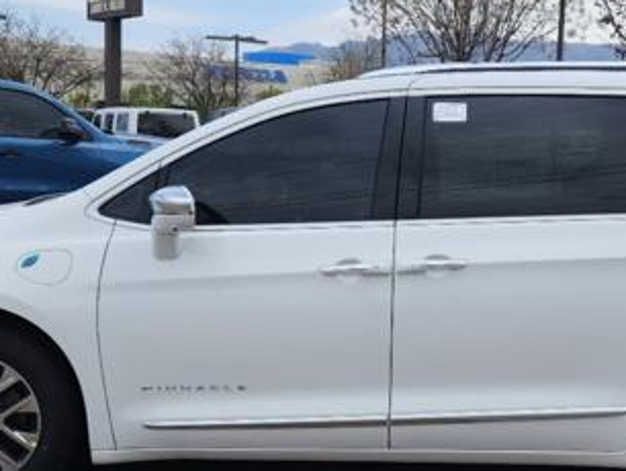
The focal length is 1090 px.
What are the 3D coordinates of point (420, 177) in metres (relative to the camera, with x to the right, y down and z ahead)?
(0.42, -0.23, 4.26)

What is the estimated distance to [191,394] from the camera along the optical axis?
4283 millimetres

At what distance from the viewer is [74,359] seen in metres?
4.33

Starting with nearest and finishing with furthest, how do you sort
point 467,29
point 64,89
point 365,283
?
point 365,283
point 467,29
point 64,89

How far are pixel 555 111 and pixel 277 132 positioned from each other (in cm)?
110

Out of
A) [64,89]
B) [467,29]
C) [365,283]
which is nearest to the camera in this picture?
[365,283]

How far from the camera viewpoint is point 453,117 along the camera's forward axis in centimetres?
429

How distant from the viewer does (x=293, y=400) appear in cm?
423

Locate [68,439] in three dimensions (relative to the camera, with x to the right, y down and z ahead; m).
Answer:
(-0.96, 0.81, 4.38)

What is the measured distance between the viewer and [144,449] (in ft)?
14.3

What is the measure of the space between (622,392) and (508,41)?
29.7 metres

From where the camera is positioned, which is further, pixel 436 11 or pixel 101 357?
pixel 436 11

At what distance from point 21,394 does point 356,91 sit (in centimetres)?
179

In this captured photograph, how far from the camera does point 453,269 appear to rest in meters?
4.11

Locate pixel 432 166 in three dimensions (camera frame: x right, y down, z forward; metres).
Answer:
(0.47, -0.27, 4.26)

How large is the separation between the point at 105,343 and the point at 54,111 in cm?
768

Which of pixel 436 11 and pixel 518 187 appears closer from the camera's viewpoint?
pixel 518 187

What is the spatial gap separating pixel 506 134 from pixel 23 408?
2178mm

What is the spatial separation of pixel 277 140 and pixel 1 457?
1.66 metres

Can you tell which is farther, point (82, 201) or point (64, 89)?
point (64, 89)

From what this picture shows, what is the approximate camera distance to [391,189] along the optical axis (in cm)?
426

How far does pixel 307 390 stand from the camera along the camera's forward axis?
13.8ft

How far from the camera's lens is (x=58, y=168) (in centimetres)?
1151
